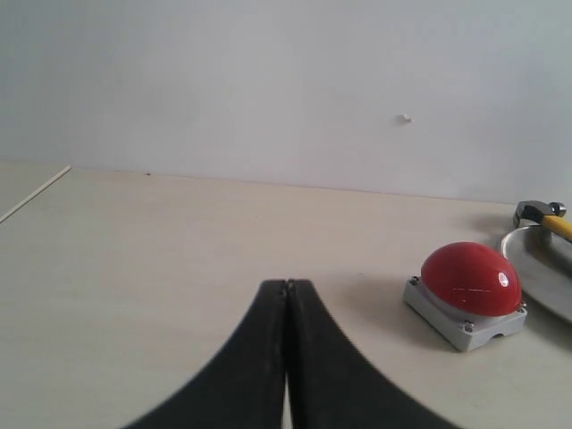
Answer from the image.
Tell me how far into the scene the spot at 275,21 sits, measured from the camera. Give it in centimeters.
Roughly 58.8 cm from the viewpoint.

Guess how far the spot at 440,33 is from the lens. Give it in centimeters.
About 58.5 cm.

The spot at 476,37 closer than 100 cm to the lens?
yes

